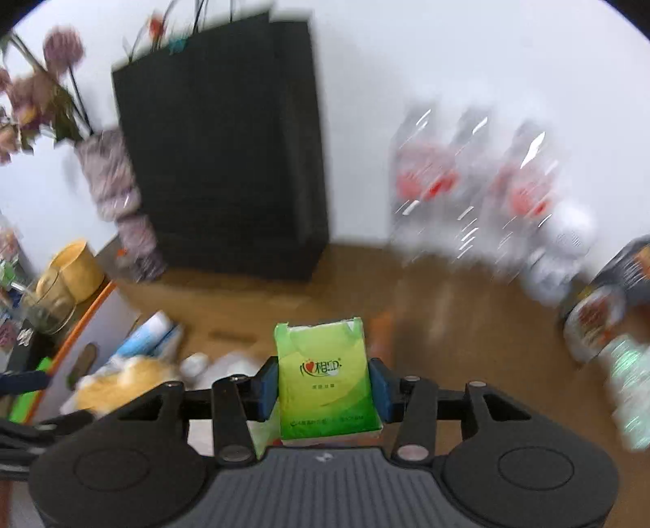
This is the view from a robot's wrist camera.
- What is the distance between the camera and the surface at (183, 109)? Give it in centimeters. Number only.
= 25.6
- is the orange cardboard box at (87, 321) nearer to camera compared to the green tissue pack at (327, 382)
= No.
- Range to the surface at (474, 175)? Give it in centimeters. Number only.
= 28.7
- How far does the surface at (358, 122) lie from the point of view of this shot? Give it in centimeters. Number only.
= 33.0
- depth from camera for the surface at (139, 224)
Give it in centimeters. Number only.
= 43.3
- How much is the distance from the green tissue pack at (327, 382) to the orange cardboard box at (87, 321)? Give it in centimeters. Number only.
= 31.9
